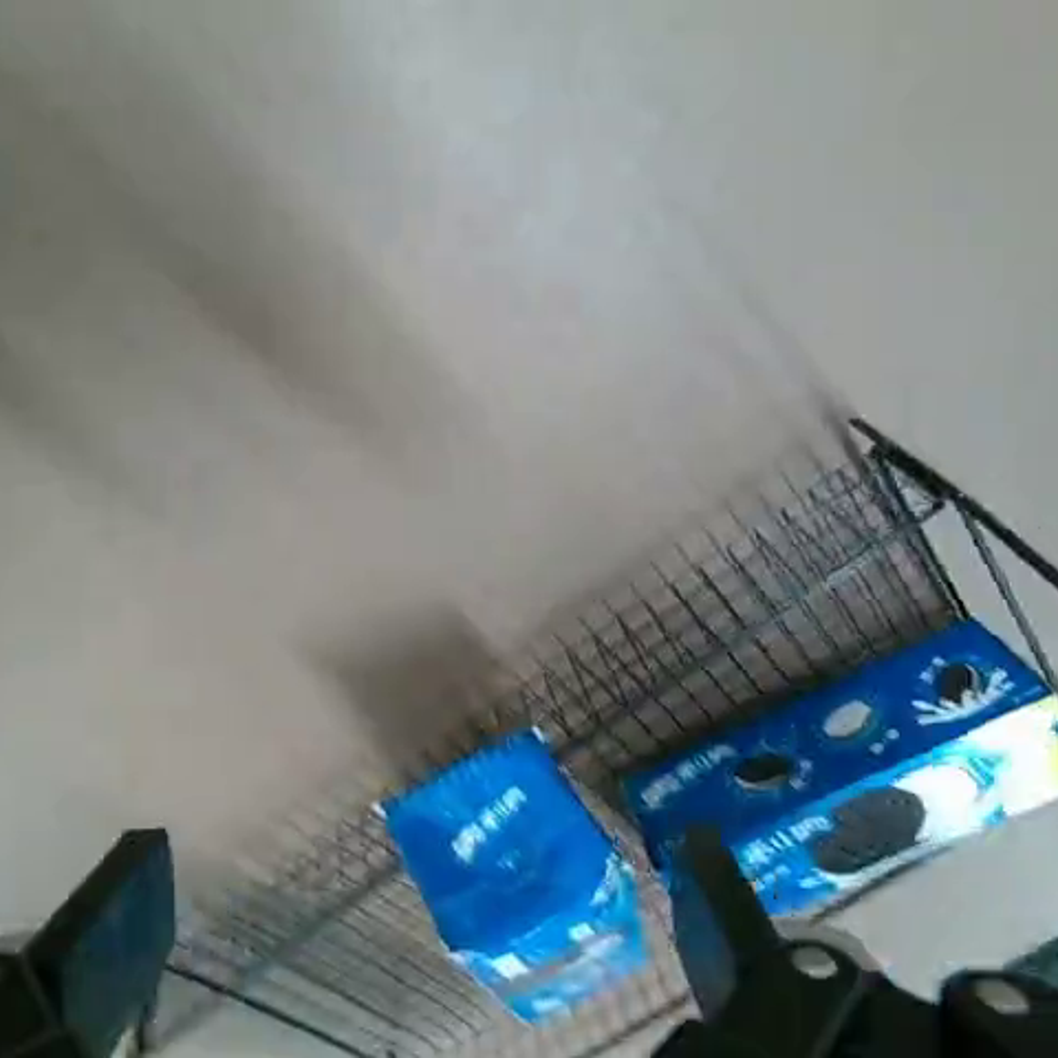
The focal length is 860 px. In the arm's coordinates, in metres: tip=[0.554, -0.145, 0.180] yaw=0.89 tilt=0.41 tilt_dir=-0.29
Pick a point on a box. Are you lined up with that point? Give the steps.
Box: pixel (942, 739)
Going straight down, the gripper lands at: (374, 458)
Offset right in the image ≈ 0.212 m
Offset up in the image ≈ -0.110 m
Image right, in the arm's axes = (cos(yaw), sin(yaw)) = (cos(0.89), sin(0.89)) = (0.629, 0.777)
Image up, in the arm's axes = (-sin(yaw), cos(yaw)) = (-0.777, 0.629)
Move = offset right × image right + offset up × image up = 0.212 × (0.629, 0.777) + (-0.110) × (-0.777, 0.629) = (0.219, 0.096) m
New position = tip + move = (0.554, -0.145) + (0.219, 0.096) = (0.773, -0.049) m
Distance to move = √(0.219² + 0.096²) = 0.239 m
Lined up (within 0.02 m)? 0.239 ≥ 0.02, so no
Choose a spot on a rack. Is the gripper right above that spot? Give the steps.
Rack: pixel (814, 574)
Going straight down, the gripper lands at: (374, 458)
Offset right in the image ≈ 0.181 m
Offset up in the image ≈ -0.067 m
Image right, in the arm's axes = (cos(yaw), sin(yaw)) = (cos(0.89), sin(0.89)) = (0.629, 0.777)
Image up, in the arm's axes = (-sin(yaw), cos(yaw)) = (-0.777, 0.629)
Move = offset right × image right + offset up × image up = 0.181 × (0.629, 0.777) + (-0.067) × (-0.777, 0.629) = (0.166, 0.098) m
New position = tip + move = (0.554, -0.145) + (0.166, 0.098) = (0.720, -0.047) m
Distance to move = √(0.166² + 0.098²) = 0.193 m
Lined up (within 0.02 m)? 0.193 ≥ 0.02, so no
